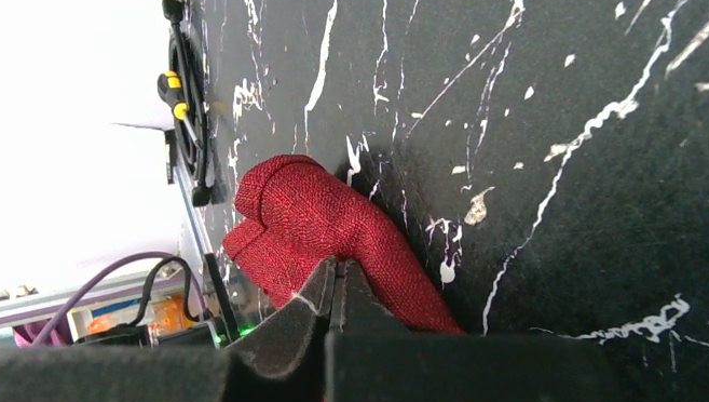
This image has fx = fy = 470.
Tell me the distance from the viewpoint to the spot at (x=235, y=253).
7.0 in
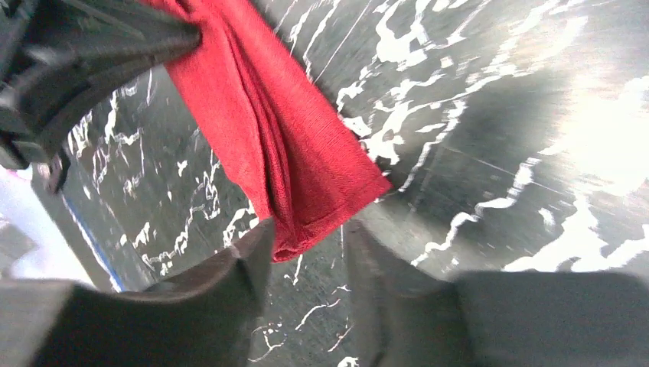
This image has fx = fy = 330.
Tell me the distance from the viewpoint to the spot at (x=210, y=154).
10.1 in
